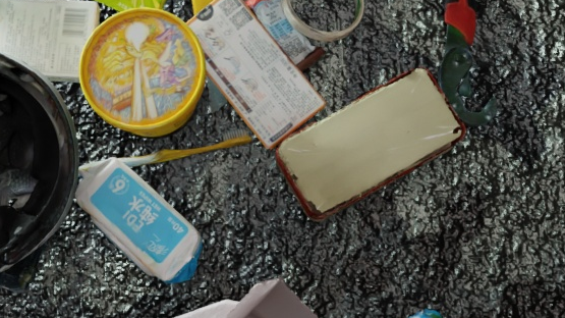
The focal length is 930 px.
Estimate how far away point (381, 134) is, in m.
0.860
